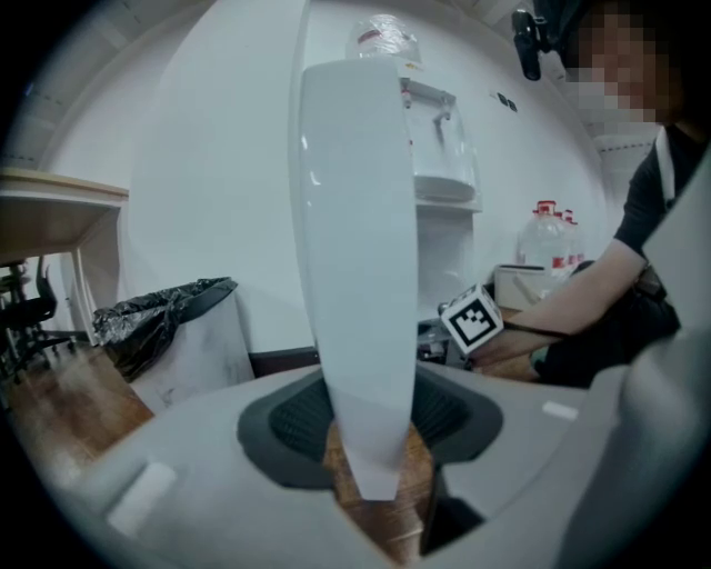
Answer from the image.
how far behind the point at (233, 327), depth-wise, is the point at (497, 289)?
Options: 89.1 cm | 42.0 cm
42.0 cm
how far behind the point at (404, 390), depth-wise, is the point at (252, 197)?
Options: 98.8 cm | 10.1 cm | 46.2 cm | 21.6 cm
21.6 cm
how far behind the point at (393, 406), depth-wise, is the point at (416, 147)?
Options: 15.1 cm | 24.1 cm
24.1 cm
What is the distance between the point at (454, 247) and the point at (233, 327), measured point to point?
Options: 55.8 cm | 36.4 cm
55.8 cm
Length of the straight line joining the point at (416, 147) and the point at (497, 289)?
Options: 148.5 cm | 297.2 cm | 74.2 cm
74.2 cm
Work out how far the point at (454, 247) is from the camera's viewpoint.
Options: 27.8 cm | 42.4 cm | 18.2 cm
42.4 cm
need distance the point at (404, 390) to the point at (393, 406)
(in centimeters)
1.2 cm
